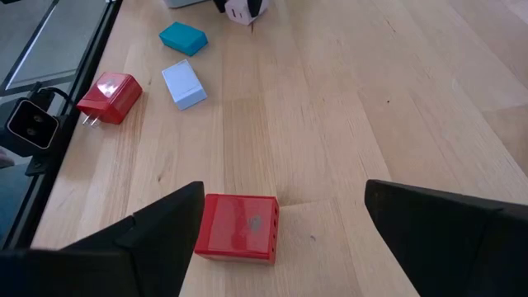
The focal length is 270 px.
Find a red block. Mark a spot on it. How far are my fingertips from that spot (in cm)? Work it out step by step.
Where the fingertips would meet: at (289, 193), depth ≈ 10.9 cm
Red block: at (240, 227), depth ≈ 19.1 cm
Ahead = object depth - fingertip depth = 19.1 - 10.9 = 8.2 cm
Right of the fingertips ≈ -2.7 cm
Down from the fingertips ≈ 3.8 cm
Total distance = √(ahead² + right² + down²) = √(8.2² + (-2.7)² + 3.8²) = 9.4 cm
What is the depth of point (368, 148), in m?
0.236
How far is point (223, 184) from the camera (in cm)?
24.3
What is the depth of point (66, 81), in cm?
38.2
